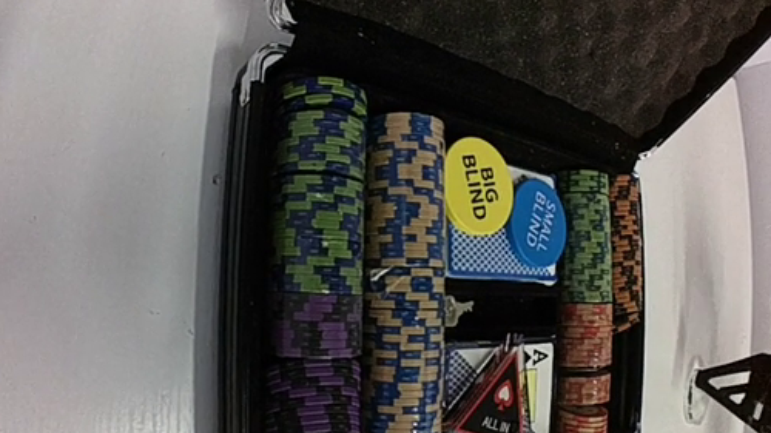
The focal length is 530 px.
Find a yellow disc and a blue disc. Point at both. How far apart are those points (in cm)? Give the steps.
Yellow disc: pixel (478, 185), depth ≈ 25.7 cm
Blue disc: pixel (538, 218), depth ≈ 28.2 cm
Offset across the image ≈ 4.2 cm
Depth offset = 28.2 − 25.7 = 2.5 cm
Distance = √(offset across the image² + depth offset²) = √(4.2² + 2.5²) = 4.9 cm
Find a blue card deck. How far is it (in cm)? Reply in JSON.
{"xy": [488, 253], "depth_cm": 26.5}
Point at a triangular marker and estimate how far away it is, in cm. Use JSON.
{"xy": [495, 407], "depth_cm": 25.2}
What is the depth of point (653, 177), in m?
0.45
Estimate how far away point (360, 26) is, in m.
0.21
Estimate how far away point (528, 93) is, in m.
0.28
